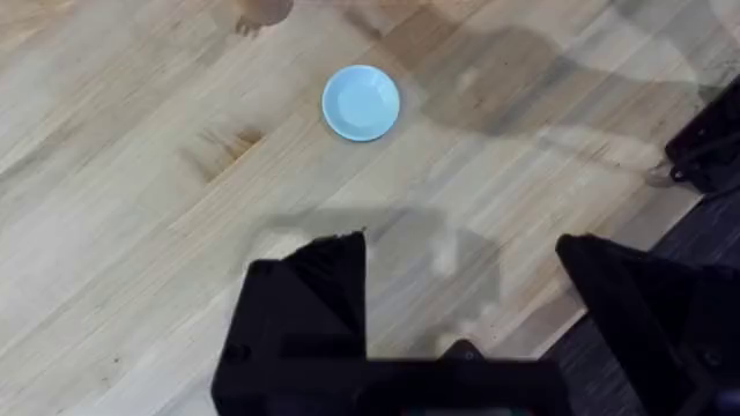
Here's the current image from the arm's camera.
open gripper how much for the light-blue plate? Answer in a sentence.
I'd put it at 0.080m.

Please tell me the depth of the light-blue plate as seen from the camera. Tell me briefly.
Somewhere near 0.435m.

